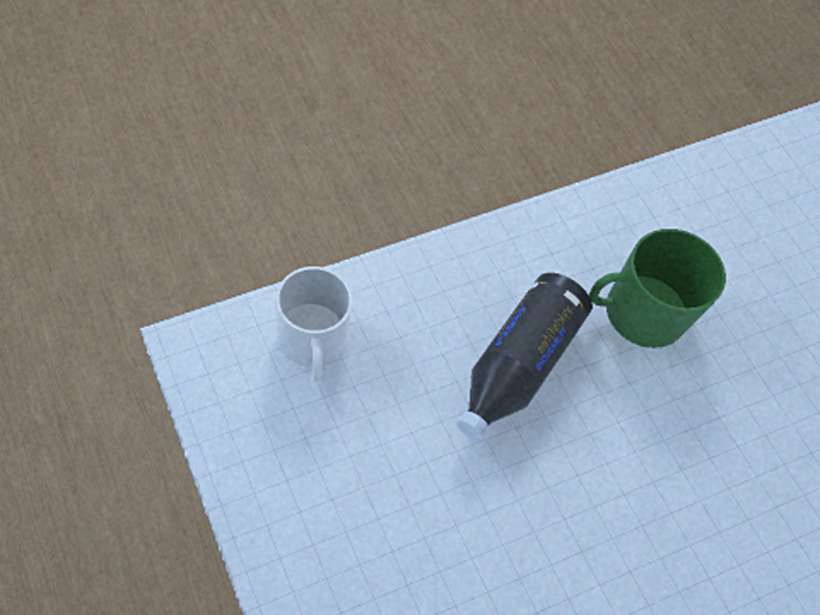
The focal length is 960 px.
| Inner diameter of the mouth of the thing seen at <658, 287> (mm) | 93 |
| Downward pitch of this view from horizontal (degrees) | 61 |
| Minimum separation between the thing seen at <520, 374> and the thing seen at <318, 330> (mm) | 137 |
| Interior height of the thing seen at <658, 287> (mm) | 92 |
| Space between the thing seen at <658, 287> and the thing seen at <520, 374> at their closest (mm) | 11 |
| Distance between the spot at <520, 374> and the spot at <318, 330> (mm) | 209 |
